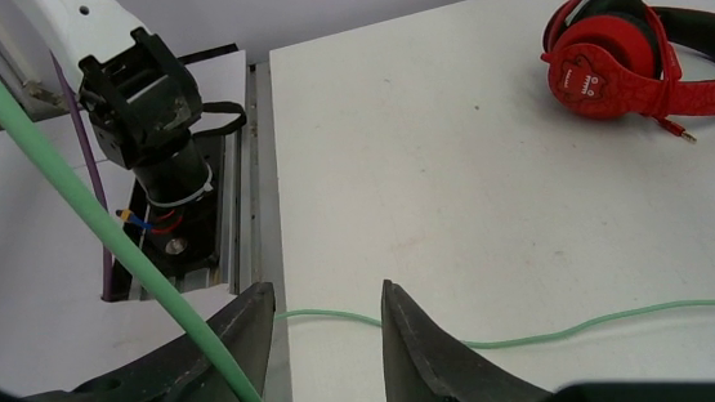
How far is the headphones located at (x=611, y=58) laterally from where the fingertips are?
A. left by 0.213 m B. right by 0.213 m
B
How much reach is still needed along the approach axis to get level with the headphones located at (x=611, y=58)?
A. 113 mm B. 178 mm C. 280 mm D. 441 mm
C
